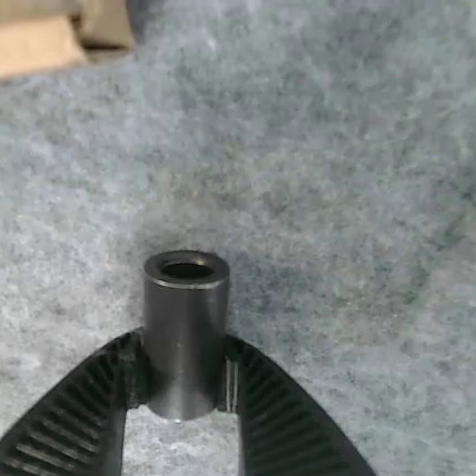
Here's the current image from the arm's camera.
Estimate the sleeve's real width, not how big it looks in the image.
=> Maybe 1.8 centimetres.
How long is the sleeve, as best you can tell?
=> Probably 3.8 centimetres.
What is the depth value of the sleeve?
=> Around 10.0 centimetres.
